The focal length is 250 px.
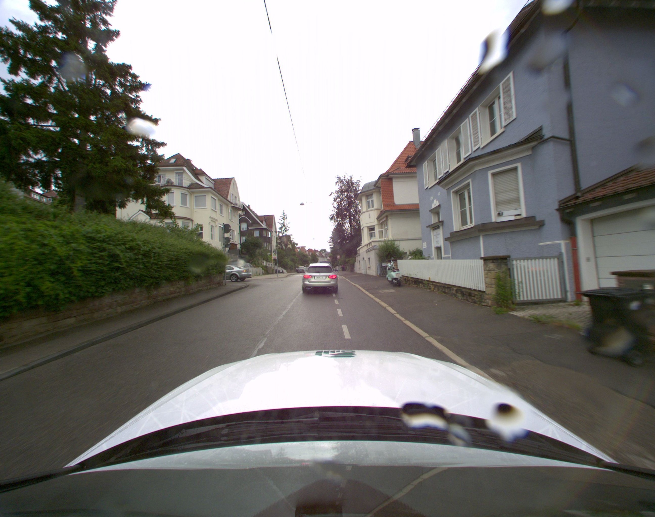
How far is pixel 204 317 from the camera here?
6.87 metres

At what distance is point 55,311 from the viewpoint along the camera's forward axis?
5.55m

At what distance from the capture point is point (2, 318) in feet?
15.1

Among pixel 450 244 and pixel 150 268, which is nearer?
pixel 150 268

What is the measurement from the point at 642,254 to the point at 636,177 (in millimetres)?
1881

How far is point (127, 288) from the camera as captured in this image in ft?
24.5

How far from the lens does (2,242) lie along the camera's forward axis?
15.7 ft

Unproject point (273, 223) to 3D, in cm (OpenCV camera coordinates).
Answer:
(-1646, -931, 6835)

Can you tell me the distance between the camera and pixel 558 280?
649 centimetres

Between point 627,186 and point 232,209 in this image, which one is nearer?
point 627,186

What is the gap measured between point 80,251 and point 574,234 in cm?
1236

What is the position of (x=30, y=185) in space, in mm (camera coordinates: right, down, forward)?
(-13033, -3060, 10581)

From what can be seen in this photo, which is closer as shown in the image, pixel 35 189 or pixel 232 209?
pixel 35 189

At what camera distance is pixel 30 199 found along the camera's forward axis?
6694 mm

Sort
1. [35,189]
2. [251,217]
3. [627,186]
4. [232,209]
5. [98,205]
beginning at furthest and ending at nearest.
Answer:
[251,217]
[232,209]
[98,205]
[35,189]
[627,186]

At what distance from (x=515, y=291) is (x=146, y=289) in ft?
36.9

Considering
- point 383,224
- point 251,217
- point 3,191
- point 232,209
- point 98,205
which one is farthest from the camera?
point 251,217

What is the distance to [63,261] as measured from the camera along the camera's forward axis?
5437 mm

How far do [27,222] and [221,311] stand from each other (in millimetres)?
5043

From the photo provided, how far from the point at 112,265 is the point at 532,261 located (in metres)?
11.3

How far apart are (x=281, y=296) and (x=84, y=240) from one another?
642 cm

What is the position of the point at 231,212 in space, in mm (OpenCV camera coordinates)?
(-15867, -6927, 38470)

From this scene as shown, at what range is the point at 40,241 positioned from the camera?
5.13 metres
